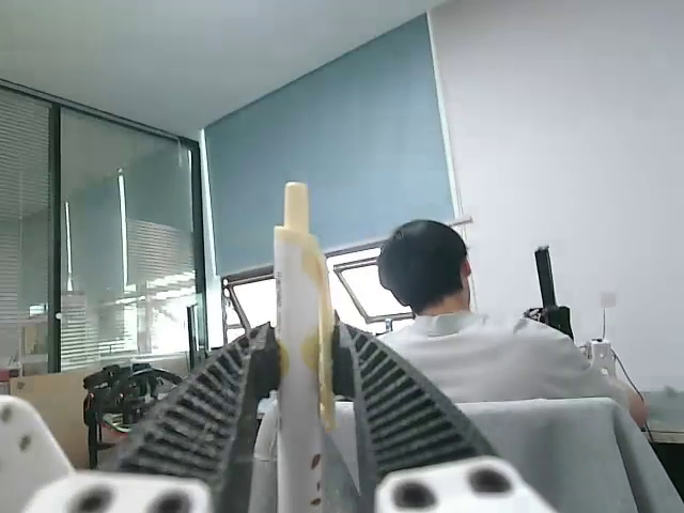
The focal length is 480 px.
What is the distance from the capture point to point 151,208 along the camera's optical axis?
10.265 ft

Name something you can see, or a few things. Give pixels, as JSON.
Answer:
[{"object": "cream pen", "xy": [300, 246]}]

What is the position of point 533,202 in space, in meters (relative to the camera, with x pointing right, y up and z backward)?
(0.766, 0.183, -1.880)

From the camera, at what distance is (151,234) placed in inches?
121.34

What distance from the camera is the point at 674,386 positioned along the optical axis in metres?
1.564

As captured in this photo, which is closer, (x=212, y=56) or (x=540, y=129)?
(x=540, y=129)

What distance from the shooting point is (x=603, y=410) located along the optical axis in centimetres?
54.5

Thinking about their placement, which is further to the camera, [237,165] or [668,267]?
[237,165]

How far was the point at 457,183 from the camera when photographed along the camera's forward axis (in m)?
2.092

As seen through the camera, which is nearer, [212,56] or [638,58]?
[638,58]

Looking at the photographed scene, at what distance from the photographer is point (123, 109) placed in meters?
3.068

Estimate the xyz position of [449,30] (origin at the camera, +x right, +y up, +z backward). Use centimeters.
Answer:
(51.2, 98.9, -219.3)

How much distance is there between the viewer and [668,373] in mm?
1571

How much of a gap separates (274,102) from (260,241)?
0.823 meters

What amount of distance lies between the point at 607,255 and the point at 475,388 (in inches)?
49.59

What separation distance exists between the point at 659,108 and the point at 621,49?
267 millimetres

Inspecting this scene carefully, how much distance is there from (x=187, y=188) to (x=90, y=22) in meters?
1.179

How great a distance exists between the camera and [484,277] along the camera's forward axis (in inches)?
77.31
